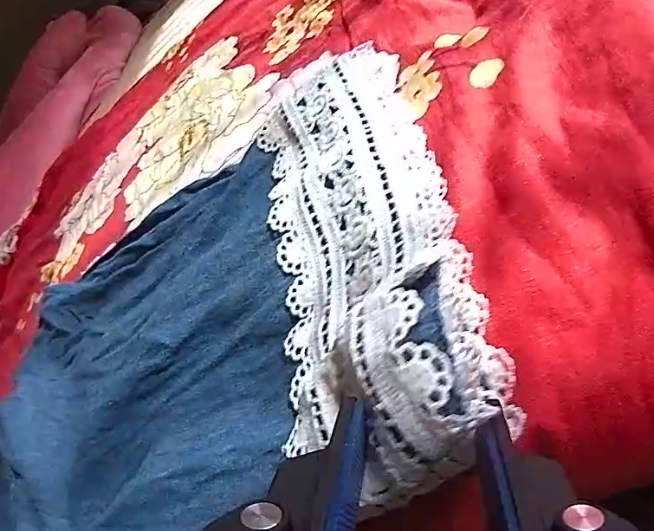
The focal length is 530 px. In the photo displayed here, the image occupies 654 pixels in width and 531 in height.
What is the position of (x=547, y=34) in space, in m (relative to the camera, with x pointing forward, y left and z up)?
(0.198, -0.090, 0.100)

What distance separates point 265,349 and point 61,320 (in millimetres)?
209

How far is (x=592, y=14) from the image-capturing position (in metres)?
0.186

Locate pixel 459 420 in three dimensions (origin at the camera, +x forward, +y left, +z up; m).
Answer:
(0.127, -0.033, -0.039)

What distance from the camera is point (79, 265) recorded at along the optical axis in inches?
17.91

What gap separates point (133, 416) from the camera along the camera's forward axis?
241 millimetres

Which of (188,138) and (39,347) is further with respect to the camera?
(188,138)

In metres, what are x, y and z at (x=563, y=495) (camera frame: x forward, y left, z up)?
(0.079, -0.039, -0.040)

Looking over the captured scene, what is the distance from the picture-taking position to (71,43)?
4.850 ft

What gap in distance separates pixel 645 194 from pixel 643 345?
0.156 ft

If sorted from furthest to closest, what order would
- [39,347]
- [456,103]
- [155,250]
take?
[39,347], [155,250], [456,103]

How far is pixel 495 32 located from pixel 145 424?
0.806ft

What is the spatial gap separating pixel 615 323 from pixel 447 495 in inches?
2.74

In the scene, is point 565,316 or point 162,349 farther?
point 162,349

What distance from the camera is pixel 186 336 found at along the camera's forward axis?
9.37 inches

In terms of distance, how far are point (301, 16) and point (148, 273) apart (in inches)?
10.23

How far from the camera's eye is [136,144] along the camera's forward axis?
20.73 inches

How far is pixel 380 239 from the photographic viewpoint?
0.596 ft

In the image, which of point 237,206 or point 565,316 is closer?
point 565,316

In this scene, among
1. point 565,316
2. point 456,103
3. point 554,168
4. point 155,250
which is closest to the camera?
point 565,316

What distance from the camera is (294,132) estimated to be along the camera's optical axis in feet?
0.823

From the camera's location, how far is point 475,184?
0.603ft

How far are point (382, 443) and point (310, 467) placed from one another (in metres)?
0.047
